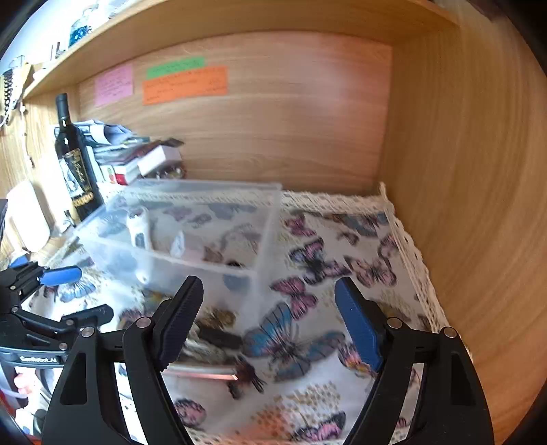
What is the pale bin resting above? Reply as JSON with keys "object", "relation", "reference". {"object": "pale bin", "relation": "on", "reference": "butterfly-patterned surface"}
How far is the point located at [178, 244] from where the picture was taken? 9.0in
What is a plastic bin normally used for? Holding or storing things
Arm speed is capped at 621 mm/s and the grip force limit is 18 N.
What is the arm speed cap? 621 mm/s
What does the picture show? A black gripper reaches over a butterfly-patterned surface with a pale plastic bin, a dark bottle and a wooden shelf structure with coloured paper notes behind.
